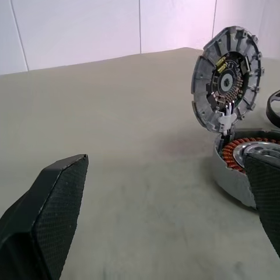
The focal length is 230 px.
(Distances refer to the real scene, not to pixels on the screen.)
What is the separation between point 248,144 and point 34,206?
0.172m

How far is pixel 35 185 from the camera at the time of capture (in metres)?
0.068

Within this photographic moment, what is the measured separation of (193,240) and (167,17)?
811 millimetres

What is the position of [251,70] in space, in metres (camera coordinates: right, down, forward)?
(0.091, -0.056, 0.185)

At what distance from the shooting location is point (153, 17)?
2.483ft

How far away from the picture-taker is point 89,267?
121mm

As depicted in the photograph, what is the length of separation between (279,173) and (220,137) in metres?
0.119

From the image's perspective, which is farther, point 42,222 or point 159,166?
point 159,166

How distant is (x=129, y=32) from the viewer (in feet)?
2.393

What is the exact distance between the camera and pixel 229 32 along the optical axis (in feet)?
0.517

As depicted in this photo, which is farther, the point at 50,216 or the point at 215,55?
the point at 215,55

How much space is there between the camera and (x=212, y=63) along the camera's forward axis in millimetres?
160

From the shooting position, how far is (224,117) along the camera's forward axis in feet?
0.605

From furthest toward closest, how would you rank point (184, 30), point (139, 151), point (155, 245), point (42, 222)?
point (184, 30) → point (139, 151) → point (155, 245) → point (42, 222)

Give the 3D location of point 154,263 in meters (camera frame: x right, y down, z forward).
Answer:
(0.008, 0.067, 0.122)

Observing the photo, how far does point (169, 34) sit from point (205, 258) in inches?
32.32

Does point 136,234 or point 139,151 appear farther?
point 139,151

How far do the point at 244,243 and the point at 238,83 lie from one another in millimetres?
121

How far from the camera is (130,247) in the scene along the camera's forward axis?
0.132 meters

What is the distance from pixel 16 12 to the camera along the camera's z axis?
0.529 m

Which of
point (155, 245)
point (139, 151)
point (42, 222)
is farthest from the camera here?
point (139, 151)

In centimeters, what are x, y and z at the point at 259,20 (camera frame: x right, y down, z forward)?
(54.7, -54.6, 103.9)
